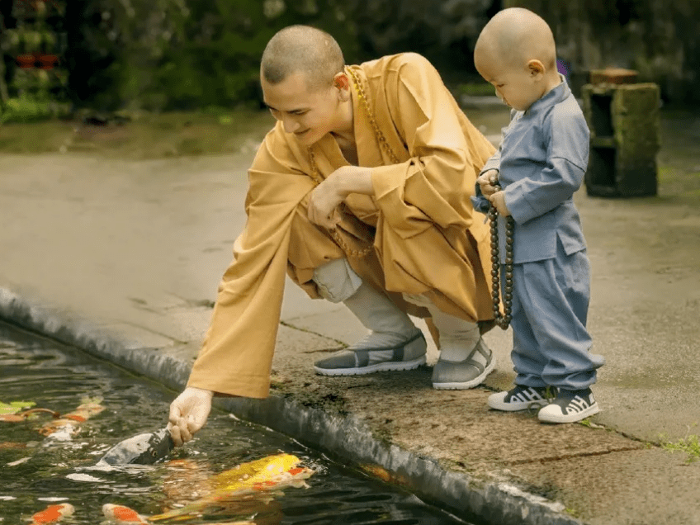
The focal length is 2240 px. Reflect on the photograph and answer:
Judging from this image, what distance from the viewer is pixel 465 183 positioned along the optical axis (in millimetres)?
6241

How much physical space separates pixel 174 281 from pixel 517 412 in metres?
3.93

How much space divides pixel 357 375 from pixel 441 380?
46 cm

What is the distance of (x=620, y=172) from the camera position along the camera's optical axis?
1252 centimetres

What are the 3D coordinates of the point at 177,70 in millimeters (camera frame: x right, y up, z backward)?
(-1578, 1752, -20480)

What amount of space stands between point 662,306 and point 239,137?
9.84m

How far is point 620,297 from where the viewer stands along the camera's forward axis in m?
8.50

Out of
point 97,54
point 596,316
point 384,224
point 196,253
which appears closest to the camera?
point 384,224

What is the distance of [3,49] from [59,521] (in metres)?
15.3

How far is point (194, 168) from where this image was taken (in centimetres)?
1537

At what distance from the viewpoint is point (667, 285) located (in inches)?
345

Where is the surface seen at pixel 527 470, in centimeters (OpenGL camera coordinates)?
(41, -49, -524)

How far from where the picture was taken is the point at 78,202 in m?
13.3

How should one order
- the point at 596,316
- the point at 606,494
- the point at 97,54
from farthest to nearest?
1. the point at 97,54
2. the point at 596,316
3. the point at 606,494

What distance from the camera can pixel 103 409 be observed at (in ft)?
23.6

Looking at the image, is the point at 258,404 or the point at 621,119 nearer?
the point at 258,404

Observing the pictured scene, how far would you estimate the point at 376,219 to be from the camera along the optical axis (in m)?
6.63

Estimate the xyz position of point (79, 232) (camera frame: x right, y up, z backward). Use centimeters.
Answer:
(-142, 16, -1180)

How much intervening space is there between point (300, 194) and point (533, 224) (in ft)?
3.16

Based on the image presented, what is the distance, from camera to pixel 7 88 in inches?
807

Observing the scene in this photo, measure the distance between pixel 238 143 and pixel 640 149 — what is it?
526 cm

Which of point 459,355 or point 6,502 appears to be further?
point 459,355

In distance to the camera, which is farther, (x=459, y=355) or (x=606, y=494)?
(x=459, y=355)
